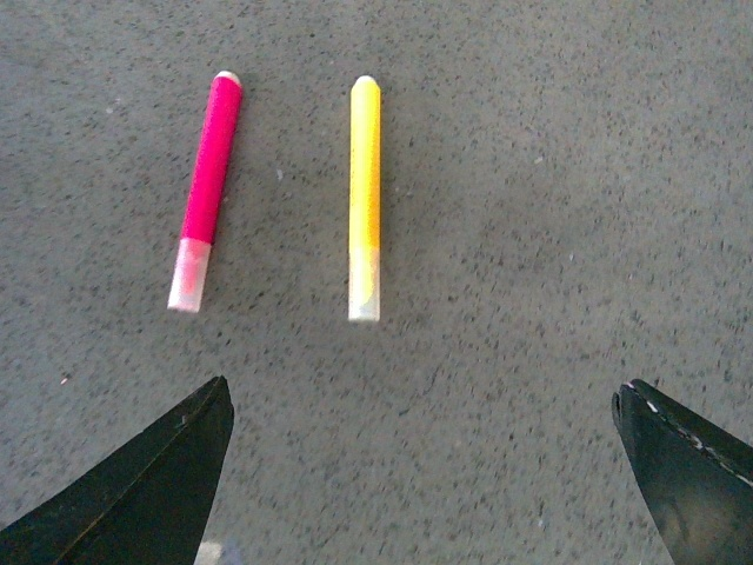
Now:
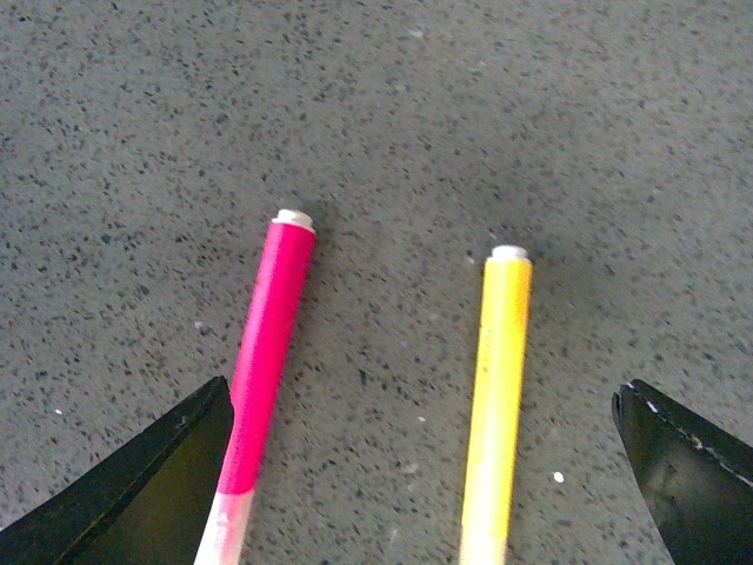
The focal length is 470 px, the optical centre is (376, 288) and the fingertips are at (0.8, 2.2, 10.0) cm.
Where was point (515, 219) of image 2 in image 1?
[372, 70]
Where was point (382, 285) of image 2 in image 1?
[288, 118]
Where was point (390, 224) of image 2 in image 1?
[290, 81]
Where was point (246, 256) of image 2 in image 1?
[200, 109]
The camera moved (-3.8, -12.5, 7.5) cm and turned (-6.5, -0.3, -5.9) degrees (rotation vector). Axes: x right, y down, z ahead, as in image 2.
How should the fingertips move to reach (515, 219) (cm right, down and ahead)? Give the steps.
In image 1: (372, 70)
Lens distortion: small
With the camera's turn undone = (372, 70) rotated by (6.5, 0.3, 5.9) degrees = (401, 2)
Shift in y = 2 − 219 = -217 px
Pixels from centre = 2 − 288 = -286 px
Depth = (focal length × move down − pixels from centre × move ahead) / shift = (470 × (-12.5) − (-286) × 7.5) / (-217) = (-5875 − (-2145)) / (-217) = -3730 / (-217) = 17.2 cm
Right of the camera = (x − centre x) × depth / focal length = (515 − 376) × 17.2 / 470 = 5.1 cm
Down from the camera = (y − centre y) × depth / focal length = (219 − 288) × 17.2 / 470 = -2.5 cm
Offset = (right, down, depth) − fingertips = (5.1, -2.5, 17.2) − (0.8, 2.2, 10.0) = (4.3, -4.7, 7.2) cm
Would closing now pinch that exact spot? no
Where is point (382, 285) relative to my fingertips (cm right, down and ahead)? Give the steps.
In image 1: (288, 118)
Lens distortion: small
With the camera's turn undone = (288, 118) rotated by (6.5, 0.3, 5.9) degrees = (308, 46)
Shift in y = 46 − 285 = -239 px
Pixels from centre = 46 − 288 = -242 px
Depth = (focal length × move down − pixels from centre × move ahead) / shift = (470 × (-12.5) − (-242) × 7.5) / (-239) = (-5875 − (-1815)) / (-239) = -4060 / (-239) = 17.0 cm
Right of the camera = (x − centre x) × depth / focal length = (382 − 376) × 17.0 / 470 = 0.2 cm
Down from the camera = (y − centre y) × depth / focal length = (285 − 288) × 17.0 / 470 = -0.1 cm
Offset = (right, down, depth) − fingertips = (0.2, -0.1, 17.0) − (0.8, 2.2, 10.0) = (-0.6, -2.3, 7.0) cm
Would closing now pinch that exact spot? no
